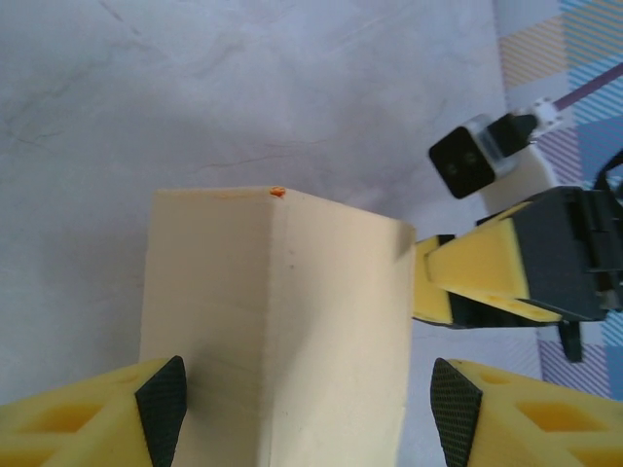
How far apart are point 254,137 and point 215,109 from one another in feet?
0.087

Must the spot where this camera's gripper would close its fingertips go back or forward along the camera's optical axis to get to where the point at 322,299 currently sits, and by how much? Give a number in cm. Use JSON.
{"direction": "forward", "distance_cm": 1.9}

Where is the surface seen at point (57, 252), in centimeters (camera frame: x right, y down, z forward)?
(-9.0, 0.6, 13.7)

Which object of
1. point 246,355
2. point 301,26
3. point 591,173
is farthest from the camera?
point 591,173

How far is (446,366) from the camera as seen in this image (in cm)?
8.5

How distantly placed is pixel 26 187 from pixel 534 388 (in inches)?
6.29

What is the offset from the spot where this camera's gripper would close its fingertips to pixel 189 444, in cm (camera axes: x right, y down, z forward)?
(-3.0, 1.8, 0.4)

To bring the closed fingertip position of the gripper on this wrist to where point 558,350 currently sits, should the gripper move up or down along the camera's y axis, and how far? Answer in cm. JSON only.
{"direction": "down", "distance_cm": 16.3}

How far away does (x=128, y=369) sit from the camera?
8.1cm

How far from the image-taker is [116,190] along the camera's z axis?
154 mm

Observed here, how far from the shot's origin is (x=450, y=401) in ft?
0.271

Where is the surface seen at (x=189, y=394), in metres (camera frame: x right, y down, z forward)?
(-0.030, 0.041, 0.097)

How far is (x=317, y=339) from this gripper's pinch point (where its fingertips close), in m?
0.018

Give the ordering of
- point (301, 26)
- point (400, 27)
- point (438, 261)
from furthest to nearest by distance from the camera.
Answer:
1. point (400, 27)
2. point (301, 26)
3. point (438, 261)

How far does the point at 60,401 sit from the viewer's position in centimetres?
6.8

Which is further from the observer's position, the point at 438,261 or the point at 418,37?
the point at 418,37

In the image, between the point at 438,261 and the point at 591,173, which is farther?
the point at 591,173

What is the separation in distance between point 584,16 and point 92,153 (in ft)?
2.380

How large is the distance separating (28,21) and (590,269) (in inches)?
9.90

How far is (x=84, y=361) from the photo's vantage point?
0.140 metres

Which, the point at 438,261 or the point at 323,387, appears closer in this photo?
the point at 323,387

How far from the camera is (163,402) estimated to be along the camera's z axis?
0.079 metres

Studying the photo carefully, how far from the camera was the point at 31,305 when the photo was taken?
0.130m

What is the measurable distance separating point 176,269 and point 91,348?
70 millimetres

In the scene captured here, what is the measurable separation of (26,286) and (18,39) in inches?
3.43

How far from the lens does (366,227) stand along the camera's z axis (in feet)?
0.459

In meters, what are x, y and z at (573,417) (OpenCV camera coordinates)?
(0.047, 0.032, 0.066)
